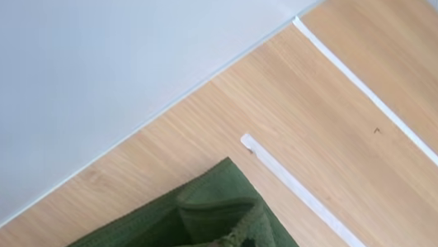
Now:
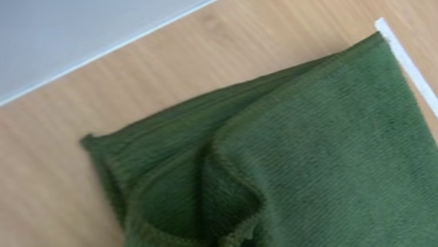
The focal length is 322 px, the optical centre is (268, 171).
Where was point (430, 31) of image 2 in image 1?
[295, 132]
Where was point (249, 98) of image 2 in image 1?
[125, 229]
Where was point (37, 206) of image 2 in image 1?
out of view
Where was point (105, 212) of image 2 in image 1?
out of view
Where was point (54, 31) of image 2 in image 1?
out of view
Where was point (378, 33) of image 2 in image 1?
[232, 154]
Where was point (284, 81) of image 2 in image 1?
[154, 209]
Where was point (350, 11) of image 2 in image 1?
[217, 135]
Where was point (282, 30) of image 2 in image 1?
[154, 167]
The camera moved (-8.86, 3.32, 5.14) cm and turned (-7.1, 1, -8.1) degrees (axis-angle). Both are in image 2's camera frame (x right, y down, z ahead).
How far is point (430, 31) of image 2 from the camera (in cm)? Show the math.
Same point in image 1: (295, 132)
Lens distortion: small
Corrected for the turn = (295, 132) rotated by (7.1, -1, 8.1) degrees = (298, 95)
Parallax in x = 298 - 430 = -132 px
Pixels from centre = 298 - 268 = 30 px
Depth = (focal length × move right - pixels from centre × move ahead) / parallax = (322 × (-8.86) - 30 × 5.14) / (-132) = (-2852.92 - 154.2) / (-132) = -3007.12 / (-132) = 22.8 cm
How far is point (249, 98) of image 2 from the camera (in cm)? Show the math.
Same point in image 1: (125, 229)
Lens distortion: small
Corrected for the turn = (125, 229) rotated by (7.1, -1, 8.1) degrees = (116, 168)
Parallax in x = 116 - 249 = -133 px
Pixels from centre = 116 - 268 = -152 px
Depth = (focal length × move right - pixels from centre × move ahead) / parallax = (322 × (-8.86) - (-152) × 5.14) / (-133) = (-2852.92 - (-781.28)) / (-133) = -2071.64 / (-133) = 15.6 cm
